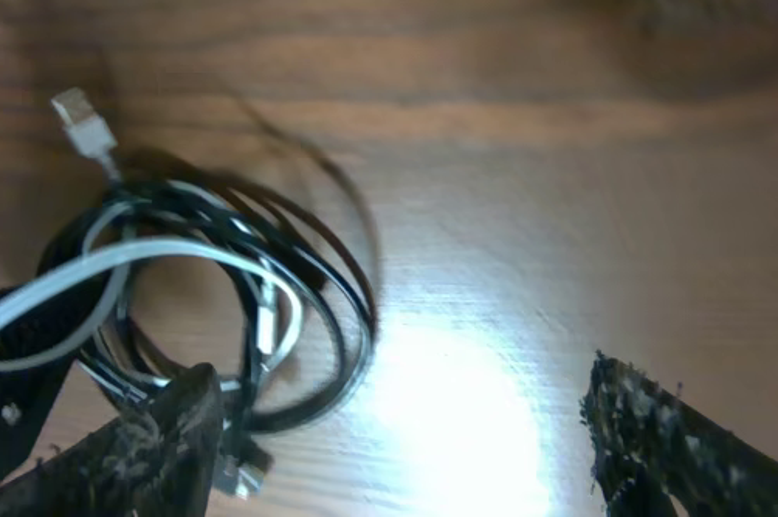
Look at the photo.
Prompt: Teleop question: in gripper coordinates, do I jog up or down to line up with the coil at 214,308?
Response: Down

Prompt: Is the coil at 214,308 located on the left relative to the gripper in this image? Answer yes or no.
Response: Yes

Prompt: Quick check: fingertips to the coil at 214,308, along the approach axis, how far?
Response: Roughly 13.0 cm

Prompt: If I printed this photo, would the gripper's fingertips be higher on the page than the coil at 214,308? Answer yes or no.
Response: No

